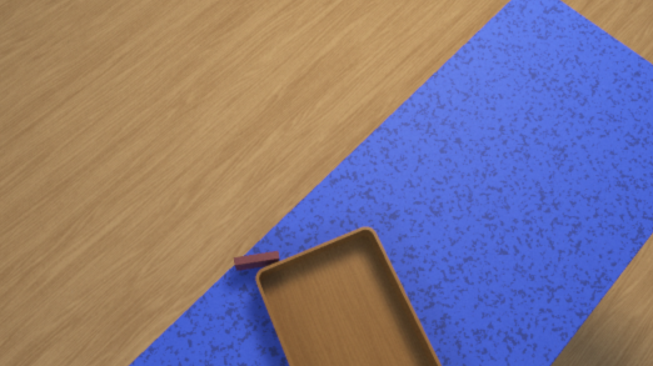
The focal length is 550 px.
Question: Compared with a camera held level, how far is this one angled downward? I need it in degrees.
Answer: 68 deg

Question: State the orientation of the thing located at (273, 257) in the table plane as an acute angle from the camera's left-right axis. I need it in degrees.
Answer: 10 deg

